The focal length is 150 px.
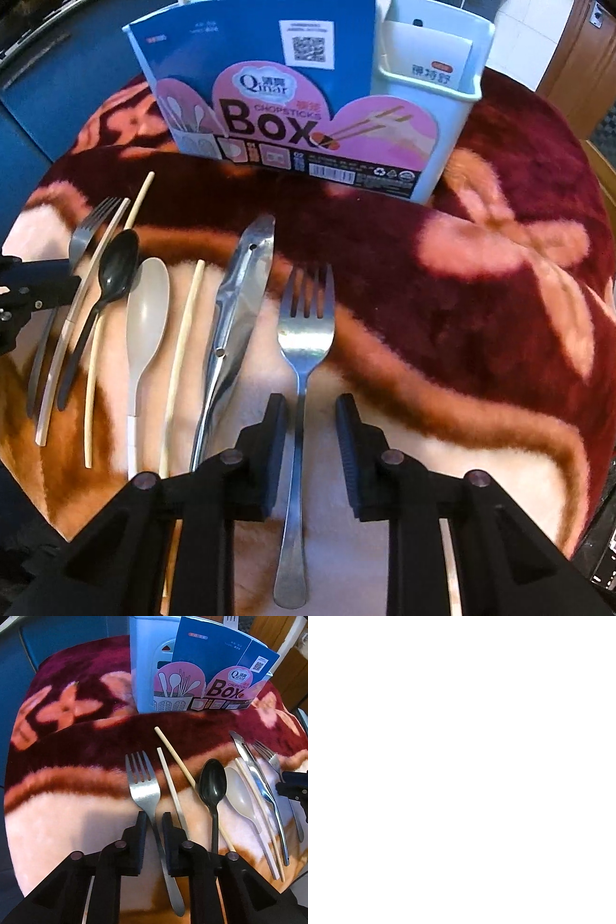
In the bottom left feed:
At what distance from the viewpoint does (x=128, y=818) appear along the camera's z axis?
119 mm

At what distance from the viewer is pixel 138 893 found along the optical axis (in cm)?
9.5

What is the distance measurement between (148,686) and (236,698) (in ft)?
0.38

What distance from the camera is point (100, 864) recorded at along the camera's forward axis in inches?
2.32

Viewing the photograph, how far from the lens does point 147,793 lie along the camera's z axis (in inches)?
4.66

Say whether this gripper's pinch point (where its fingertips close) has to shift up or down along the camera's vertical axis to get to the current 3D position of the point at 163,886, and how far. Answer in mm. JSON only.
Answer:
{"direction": "down", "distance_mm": 61}

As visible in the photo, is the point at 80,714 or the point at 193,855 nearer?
the point at 193,855

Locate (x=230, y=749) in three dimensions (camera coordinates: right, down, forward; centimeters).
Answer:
(8.7, -2.4, 15.0)

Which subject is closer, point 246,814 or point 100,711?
point 246,814

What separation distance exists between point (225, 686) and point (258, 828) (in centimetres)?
15.6

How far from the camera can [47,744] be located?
0.450 feet

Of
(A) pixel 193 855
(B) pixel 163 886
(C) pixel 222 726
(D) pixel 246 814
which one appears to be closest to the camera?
(A) pixel 193 855

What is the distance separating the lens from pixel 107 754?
136 mm

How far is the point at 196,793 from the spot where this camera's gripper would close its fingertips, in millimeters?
43

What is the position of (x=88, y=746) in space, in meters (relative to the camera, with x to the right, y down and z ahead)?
(-0.067, -0.024, 0.138)

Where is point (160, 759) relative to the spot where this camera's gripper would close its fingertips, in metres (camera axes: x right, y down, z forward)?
(0.004, -0.052, 0.009)

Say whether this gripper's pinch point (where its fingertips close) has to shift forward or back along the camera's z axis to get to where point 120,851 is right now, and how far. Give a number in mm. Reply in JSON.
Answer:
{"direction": "back", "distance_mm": 57}

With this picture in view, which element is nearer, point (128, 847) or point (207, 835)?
point (128, 847)

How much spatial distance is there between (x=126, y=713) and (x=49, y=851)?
0.18m

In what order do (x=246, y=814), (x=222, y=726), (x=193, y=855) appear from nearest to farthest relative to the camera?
(x=193, y=855) < (x=246, y=814) < (x=222, y=726)

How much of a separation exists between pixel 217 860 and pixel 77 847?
11.5 centimetres

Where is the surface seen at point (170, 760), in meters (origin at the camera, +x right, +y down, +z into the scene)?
(0.015, -0.009, 0.138)

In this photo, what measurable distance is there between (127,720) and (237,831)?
0.540ft

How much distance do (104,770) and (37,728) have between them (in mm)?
142

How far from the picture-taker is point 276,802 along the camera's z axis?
0.13 m

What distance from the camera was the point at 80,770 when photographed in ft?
0.42

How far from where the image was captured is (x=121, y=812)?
4.71 inches
